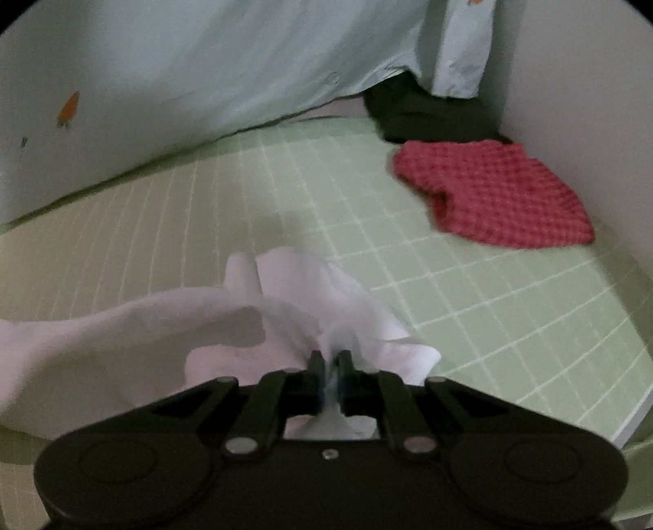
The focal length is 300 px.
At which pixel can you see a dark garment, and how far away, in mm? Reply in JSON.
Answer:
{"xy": [429, 114], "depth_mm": 396}

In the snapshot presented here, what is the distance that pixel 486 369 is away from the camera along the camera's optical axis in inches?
7.58

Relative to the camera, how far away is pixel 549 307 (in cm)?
22.5

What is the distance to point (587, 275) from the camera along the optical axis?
0.819 ft

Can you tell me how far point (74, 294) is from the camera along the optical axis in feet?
0.779

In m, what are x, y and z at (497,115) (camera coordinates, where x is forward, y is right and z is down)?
(0.448, 0.313, -0.320)

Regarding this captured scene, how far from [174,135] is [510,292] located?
48.7cm

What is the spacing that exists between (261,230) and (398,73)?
1.290 ft

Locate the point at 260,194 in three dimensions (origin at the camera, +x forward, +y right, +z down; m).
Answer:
(0.334, -0.085, -0.104)

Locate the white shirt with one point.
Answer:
(135, 338)

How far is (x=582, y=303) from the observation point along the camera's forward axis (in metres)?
0.227

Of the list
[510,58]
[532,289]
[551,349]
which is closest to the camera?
[551,349]

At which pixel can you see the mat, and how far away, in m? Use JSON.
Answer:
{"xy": [469, 294], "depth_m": 0.237}

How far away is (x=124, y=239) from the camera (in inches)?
11.41

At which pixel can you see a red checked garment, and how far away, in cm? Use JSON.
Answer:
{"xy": [494, 192], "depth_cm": 28.1}

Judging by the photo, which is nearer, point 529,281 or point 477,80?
point 529,281

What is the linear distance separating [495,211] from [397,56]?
36.2 cm

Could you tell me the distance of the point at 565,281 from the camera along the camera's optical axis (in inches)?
9.64

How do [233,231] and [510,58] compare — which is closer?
[233,231]

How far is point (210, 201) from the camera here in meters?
0.330

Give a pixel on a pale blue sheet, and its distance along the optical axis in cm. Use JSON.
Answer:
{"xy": [225, 61], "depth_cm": 31.1}

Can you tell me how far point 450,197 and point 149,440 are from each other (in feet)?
0.956
